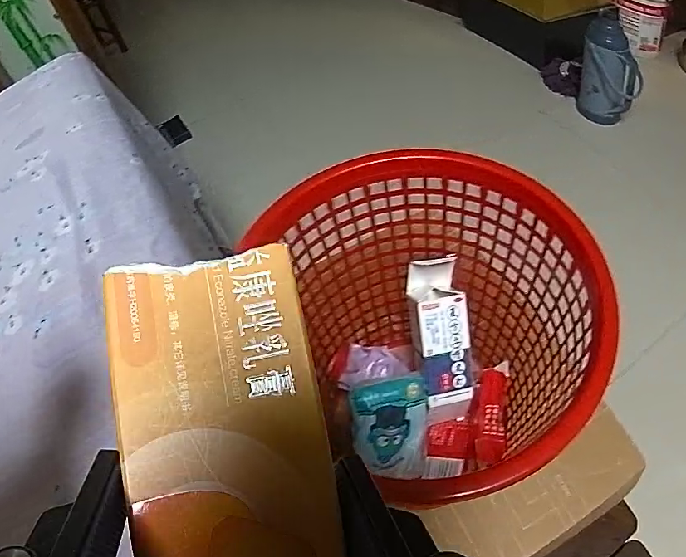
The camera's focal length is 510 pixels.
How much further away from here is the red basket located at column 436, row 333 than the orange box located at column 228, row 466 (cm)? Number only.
24.6
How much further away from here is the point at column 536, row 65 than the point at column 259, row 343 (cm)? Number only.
165.5
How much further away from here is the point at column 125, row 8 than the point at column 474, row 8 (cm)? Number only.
124.9
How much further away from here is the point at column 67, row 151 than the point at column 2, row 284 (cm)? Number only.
10.3
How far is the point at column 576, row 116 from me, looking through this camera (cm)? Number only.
155.8
